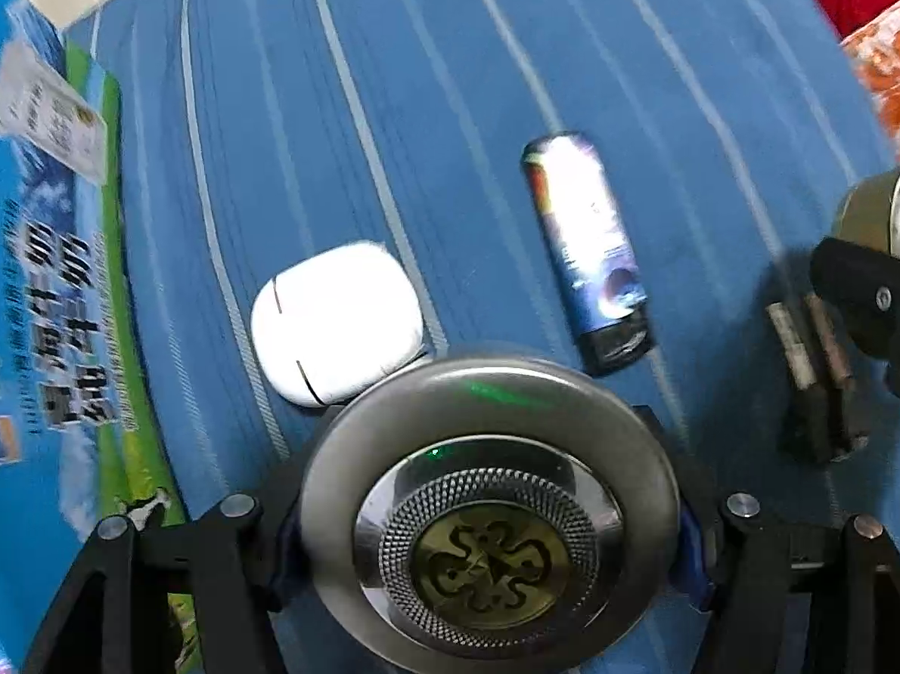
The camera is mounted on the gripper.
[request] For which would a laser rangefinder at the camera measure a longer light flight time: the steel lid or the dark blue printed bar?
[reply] the dark blue printed bar
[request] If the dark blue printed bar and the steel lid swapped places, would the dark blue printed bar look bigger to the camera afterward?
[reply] yes
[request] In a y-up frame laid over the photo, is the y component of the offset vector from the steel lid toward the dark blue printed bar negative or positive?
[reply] positive
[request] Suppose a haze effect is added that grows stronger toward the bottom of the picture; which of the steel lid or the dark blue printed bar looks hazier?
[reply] the steel lid
